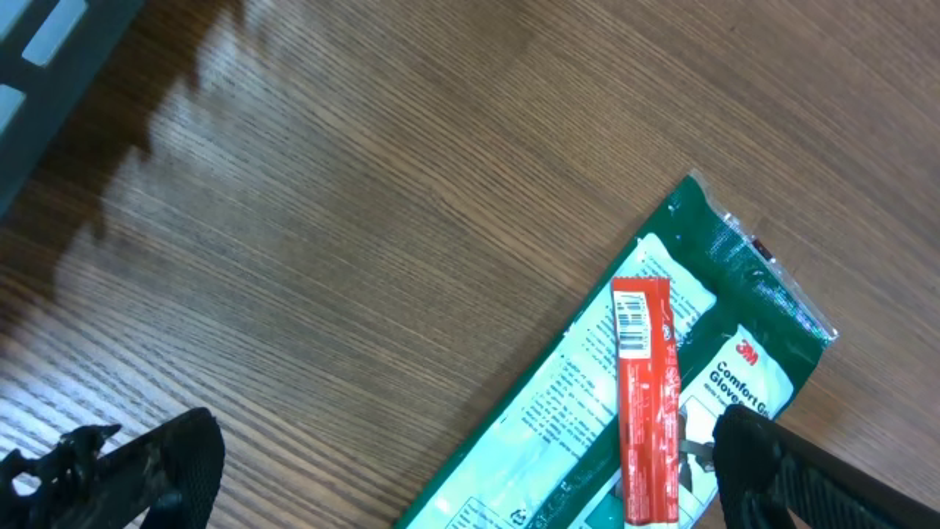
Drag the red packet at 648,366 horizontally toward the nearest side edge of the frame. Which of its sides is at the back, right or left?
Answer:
left
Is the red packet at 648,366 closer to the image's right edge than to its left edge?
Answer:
yes
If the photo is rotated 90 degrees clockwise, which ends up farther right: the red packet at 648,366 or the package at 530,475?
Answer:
the red packet
